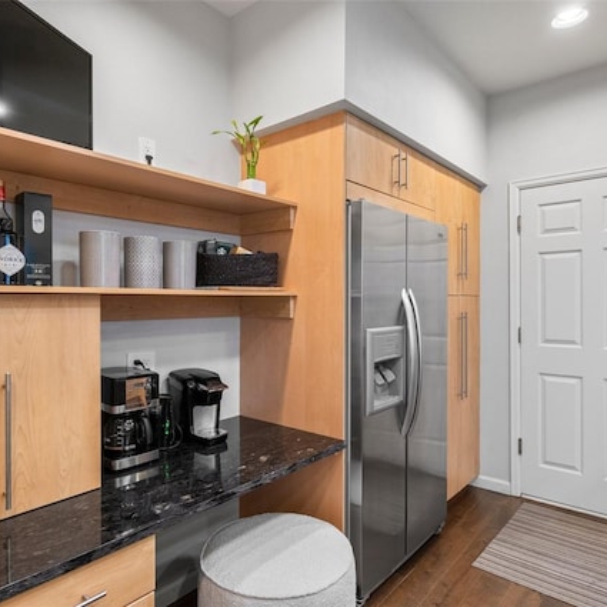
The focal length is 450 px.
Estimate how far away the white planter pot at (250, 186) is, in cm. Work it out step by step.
Edges: (238, 183), (266, 190)
Real size ≈ 13.1 cm
Size in pixels = √((266 - 238)² + (190 - 183)²) = 29 px
Depth = focal length × real size / size in pixels = 450 × 13.1 / 29 = 203.3 cm
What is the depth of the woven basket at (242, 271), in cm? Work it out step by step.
Edges: (196, 269), (278, 269)
Real size ≈ 34.1 cm
Size in pixels = 278 - 196 = 82 px
Depth = focal length × real size / size in pixels = 450 × 34.1 / 82 = 187.1 cm
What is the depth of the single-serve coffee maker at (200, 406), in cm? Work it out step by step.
Edges: (198, 368), (198, 443)
Real size ≈ 31.4 cm
Size in pixels = 443 - 368 = 75 px
Depth = focal length × real size / size in pixels = 450 × 31.4 / 75 = 188.4 cm
